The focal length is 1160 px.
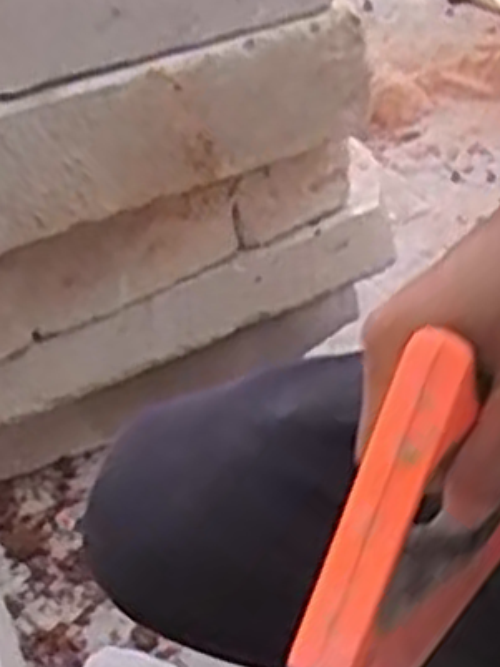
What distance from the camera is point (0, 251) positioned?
2.841ft

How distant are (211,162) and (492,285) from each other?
613mm

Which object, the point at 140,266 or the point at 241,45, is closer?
the point at 241,45

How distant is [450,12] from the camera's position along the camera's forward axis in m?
1.96

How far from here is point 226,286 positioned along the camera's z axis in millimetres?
1035

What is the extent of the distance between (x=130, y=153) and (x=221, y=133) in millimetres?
89

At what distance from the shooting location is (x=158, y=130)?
0.91 meters

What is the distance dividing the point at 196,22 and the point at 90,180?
135 millimetres

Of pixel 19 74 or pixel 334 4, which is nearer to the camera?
pixel 19 74

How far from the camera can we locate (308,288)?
1.09m

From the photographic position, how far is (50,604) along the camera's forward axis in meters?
0.95

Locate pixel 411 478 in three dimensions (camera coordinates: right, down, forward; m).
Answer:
(0.050, 0.045, 0.357)

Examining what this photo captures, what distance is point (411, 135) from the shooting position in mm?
1572

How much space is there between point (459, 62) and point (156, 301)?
3.456ft

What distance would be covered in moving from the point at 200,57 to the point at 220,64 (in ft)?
0.12

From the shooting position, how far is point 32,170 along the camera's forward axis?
33.48 inches

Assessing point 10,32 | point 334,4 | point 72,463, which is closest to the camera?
point 10,32

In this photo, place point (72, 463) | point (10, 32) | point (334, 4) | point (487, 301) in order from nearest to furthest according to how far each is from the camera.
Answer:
point (487, 301)
point (10, 32)
point (334, 4)
point (72, 463)

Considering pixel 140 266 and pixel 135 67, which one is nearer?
pixel 135 67

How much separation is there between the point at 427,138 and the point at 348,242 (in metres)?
0.53

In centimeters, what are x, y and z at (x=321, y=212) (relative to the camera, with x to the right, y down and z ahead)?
(6.5, -10.6, 106.1)

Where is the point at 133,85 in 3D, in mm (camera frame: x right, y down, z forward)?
(-81, -173, 872)

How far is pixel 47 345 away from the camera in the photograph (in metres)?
0.95
